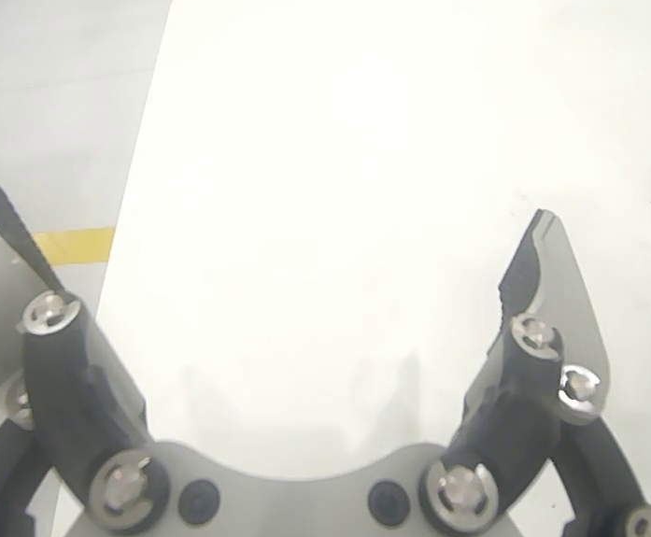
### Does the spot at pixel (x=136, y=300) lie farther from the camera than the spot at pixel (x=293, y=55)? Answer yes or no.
No

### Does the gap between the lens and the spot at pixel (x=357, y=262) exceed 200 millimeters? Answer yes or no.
Yes

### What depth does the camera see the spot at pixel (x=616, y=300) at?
277 millimeters

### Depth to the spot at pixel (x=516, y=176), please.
319 millimeters

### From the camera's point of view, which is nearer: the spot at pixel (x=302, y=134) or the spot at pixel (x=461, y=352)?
The spot at pixel (x=461, y=352)

